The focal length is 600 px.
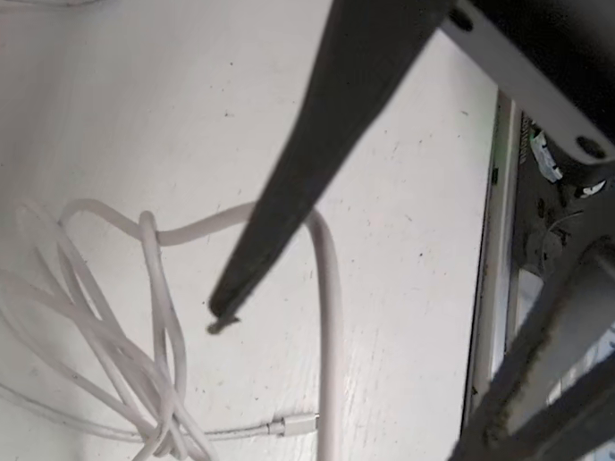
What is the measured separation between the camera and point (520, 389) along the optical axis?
12.1 cm

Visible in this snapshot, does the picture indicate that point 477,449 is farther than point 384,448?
No

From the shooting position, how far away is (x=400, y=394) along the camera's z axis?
0.34m

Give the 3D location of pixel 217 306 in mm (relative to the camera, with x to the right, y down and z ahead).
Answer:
(-15, 13, 104)

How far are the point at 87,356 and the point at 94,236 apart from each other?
57mm

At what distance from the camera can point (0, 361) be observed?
26.7cm

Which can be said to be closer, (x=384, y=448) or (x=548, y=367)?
(x=548, y=367)

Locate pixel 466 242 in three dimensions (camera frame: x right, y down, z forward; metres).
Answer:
(0.107, 0.009, 0.401)

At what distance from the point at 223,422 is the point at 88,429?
6.3 centimetres

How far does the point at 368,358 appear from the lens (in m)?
0.34

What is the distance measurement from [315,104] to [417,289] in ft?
0.96

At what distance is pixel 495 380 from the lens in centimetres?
12.9

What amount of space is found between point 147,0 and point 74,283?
6.66 inches

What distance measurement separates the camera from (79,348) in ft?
0.92

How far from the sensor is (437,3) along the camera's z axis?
0.08 m

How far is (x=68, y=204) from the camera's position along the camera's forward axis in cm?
30.5

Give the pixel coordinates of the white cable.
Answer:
[324, 374]
